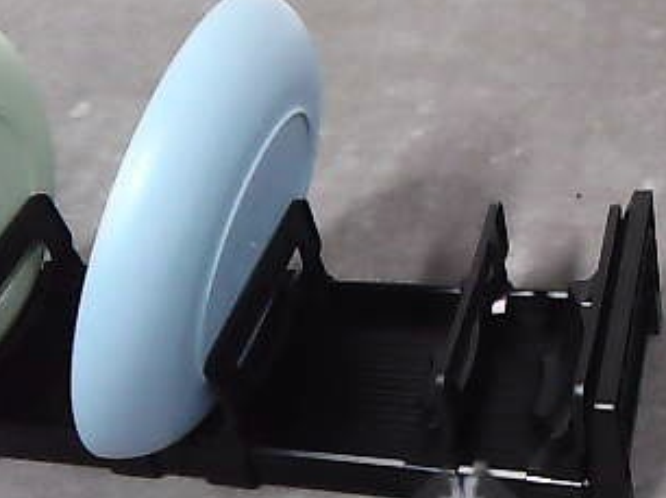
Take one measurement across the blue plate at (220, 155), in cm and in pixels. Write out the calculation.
Real size ~ 18.4 cm
Edge pixels: (93, 450), (288, 6)
Size in pixels = sqrt((288 - 93)**2 + (450 - 6)**2) = 485 px
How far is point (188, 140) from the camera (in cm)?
31.9
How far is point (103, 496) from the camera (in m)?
0.453
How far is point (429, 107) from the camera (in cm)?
63.1
